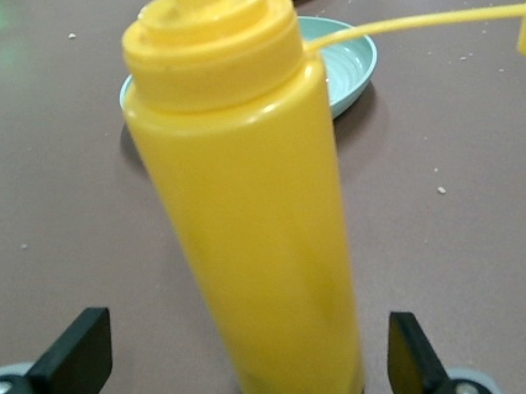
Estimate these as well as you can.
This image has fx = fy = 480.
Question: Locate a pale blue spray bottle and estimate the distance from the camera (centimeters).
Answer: no pale blue spray bottle in view

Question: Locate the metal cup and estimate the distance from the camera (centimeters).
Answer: not in the image

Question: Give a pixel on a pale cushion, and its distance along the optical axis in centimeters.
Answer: not in frame

